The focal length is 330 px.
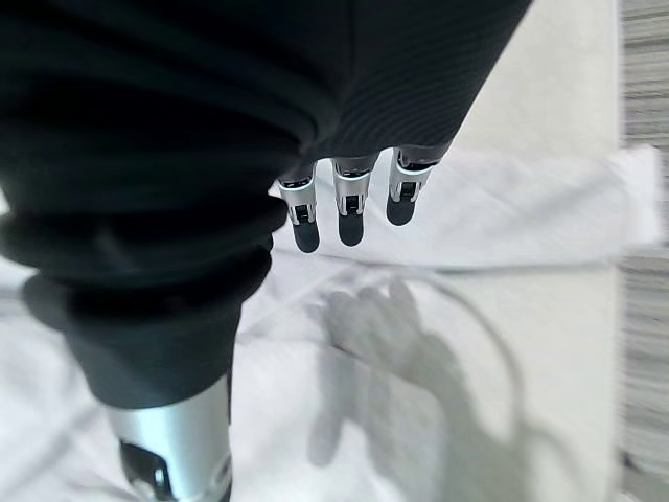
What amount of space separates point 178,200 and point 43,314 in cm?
2.9

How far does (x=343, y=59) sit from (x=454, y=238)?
0.678 feet

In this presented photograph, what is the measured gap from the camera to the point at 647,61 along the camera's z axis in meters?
0.250

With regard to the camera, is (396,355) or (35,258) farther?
(396,355)

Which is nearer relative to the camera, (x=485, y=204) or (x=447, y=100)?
(x=447, y=100)

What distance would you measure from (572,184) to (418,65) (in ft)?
0.688

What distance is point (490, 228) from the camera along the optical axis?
0.230 metres

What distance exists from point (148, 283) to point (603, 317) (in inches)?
11.04

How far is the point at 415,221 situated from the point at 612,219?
12.1 cm

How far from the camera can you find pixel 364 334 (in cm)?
22.2

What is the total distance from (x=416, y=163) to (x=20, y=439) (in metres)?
0.315

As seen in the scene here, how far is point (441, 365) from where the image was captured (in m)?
0.225

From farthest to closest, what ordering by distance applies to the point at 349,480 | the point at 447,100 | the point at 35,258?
the point at 349,480 → the point at 447,100 → the point at 35,258

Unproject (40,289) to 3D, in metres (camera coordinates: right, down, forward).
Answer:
(-0.044, 0.004, 0.052)

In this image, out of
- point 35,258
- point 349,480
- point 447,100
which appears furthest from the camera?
point 349,480

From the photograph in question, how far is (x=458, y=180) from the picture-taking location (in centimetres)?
22.9

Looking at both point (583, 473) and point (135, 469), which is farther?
point (583, 473)

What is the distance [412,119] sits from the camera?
0.081 m

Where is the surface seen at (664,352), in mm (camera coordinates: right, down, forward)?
(230, 57, 216)

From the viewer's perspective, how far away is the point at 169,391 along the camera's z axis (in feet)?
0.204

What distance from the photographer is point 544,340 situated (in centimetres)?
22.8

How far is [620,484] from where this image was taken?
0.680ft

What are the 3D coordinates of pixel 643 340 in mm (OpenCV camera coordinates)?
(217, 49, 219)
